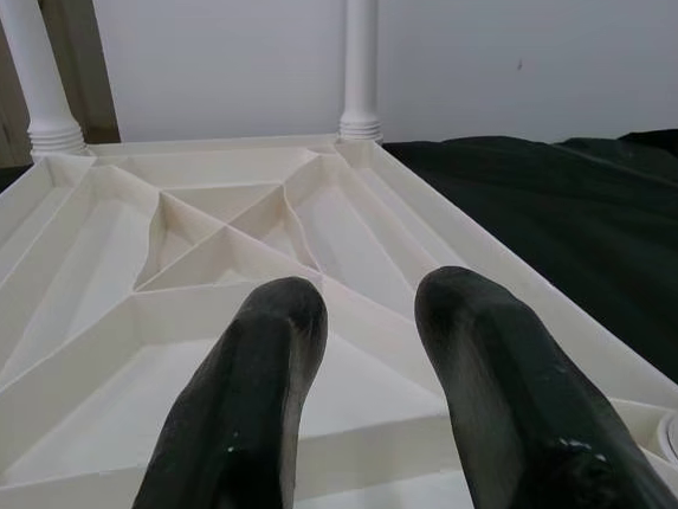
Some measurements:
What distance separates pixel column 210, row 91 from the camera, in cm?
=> 59.8
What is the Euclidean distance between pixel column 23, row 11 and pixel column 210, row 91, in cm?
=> 20.4
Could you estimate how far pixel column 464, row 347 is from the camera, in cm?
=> 7.8
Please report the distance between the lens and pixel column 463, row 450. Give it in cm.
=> 8.0
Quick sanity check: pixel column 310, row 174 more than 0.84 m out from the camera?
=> no
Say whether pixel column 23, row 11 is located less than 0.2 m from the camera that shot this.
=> no
